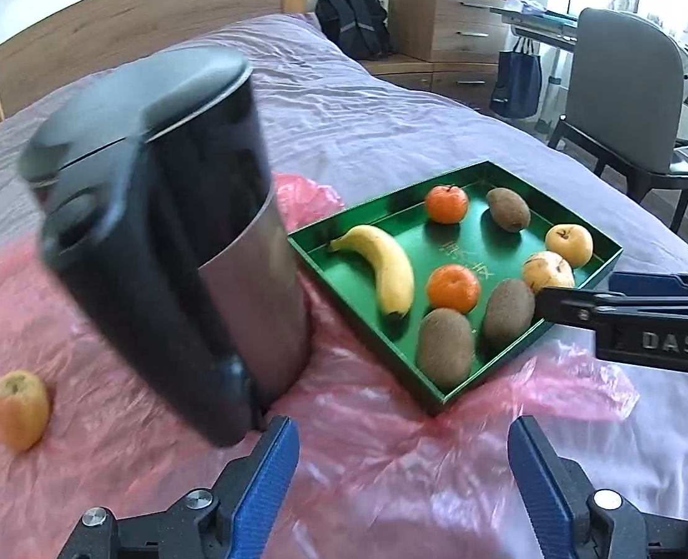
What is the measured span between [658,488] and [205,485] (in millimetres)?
325

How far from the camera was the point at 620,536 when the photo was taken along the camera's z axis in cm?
4.8

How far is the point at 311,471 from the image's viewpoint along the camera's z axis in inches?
8.75

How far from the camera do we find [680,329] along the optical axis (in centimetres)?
8.9

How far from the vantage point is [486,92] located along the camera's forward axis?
174.0 cm

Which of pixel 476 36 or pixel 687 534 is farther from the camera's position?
pixel 476 36

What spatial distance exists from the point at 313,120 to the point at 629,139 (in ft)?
2.966

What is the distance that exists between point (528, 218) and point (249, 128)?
33.7 cm

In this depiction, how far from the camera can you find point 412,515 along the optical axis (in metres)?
0.192

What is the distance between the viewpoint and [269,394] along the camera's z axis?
0.271m

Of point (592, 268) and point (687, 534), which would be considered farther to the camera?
point (592, 268)

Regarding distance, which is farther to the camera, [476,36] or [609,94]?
[476,36]

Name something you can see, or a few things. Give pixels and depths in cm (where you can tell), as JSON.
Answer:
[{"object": "green tray", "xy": [336, 277]}, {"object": "yellowish fruit", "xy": [20, 409]}, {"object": "pink plastic sheet", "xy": [336, 464], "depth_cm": 22.5}]

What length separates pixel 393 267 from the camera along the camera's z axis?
0.332 m

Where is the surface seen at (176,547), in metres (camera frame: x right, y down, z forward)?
(-0.037, 0.052, 0.059)

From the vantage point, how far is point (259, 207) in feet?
0.655

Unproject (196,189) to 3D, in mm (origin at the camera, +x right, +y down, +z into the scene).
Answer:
(-64, -39, 154)

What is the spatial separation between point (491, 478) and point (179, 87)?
0.266m
